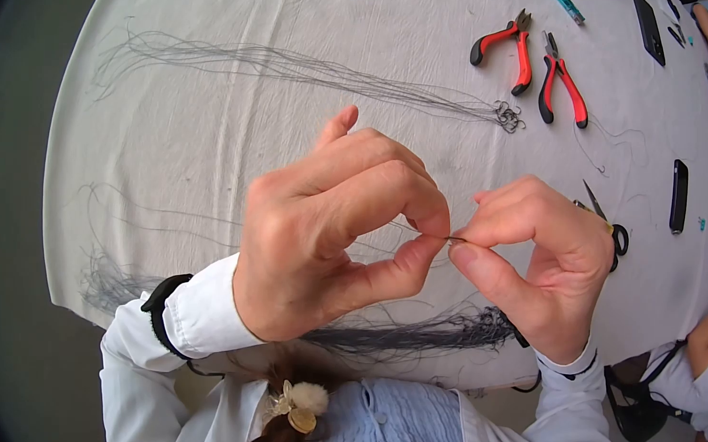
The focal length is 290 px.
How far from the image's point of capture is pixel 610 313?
29.2cm

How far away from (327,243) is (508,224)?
73 mm

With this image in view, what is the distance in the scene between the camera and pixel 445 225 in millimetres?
114

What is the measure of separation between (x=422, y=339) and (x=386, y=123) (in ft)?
0.680

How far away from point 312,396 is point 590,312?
0.599 ft

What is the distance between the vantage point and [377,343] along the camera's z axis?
266mm

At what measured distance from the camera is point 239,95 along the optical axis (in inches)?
9.25

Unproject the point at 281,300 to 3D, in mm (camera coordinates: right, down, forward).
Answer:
(-29, 31, 111)

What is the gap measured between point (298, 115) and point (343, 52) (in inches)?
2.83

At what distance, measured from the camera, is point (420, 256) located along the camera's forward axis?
116mm

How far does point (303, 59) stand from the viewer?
0.773 feet

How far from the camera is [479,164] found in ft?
0.839

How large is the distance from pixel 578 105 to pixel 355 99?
25.7 centimetres

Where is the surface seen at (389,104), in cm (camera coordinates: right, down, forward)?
(2.9, -10.3, 24.5)

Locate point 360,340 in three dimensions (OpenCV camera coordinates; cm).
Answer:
(0.4, 11.4, 26.5)

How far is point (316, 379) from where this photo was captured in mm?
267

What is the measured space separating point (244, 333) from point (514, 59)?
0.338 m

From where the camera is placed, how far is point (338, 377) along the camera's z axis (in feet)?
0.888
